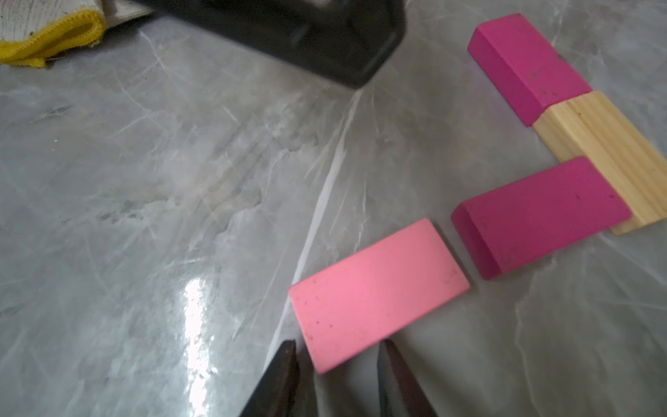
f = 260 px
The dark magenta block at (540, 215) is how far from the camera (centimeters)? Approximately 10.2 cm
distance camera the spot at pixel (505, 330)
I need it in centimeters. Approximately 10.0 cm
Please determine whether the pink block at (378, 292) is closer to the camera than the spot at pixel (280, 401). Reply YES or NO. NO
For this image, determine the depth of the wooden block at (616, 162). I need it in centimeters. Approximately 11.0 cm
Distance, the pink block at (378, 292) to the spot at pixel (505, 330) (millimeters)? Approximately 53 mm
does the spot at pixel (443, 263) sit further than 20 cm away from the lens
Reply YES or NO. NO
